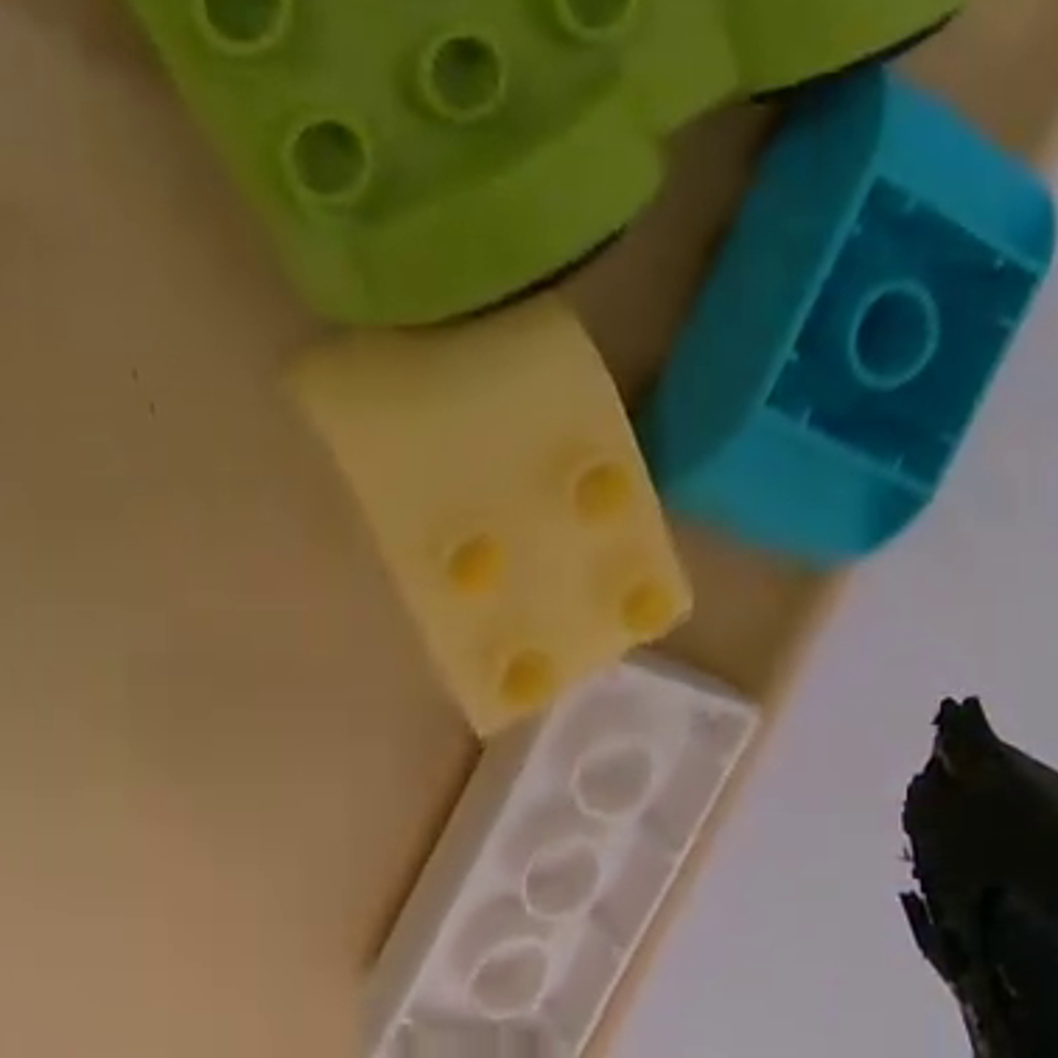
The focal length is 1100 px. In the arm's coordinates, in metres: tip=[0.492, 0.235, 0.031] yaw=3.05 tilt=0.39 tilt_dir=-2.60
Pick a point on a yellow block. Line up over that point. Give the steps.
Yellow block: at (494, 496)
Going straight down, the gripper lands at: (259, 588)
Gap right in the image: about 0.023 m
Gap up in the image: about 0.016 m
Image right, in the arm's axes = (cos(yaw), sin(yaw)) = (cos(3.05), sin(3.05)) = (-0.996, 0.091)
Image up, in the arm's axes = (-sin(yaw), cos(yaw)) = (-0.091, -0.996)
Move = gap right * image right + gap up * image up = 0.023 * (-0.996, 0.091) + 0.016 * (-0.091, -0.996) = (-0.024, -0.014) m
New position = tip + move = (0.492, 0.235) + (-0.024, -0.014) = (0.468, 0.221) m
Length of the move = sqrt((-0.024)^2 + (-0.014)^2) = 0.028 m
Already lined up (within 0.02 m)? 0.028 >= 0.02, so no
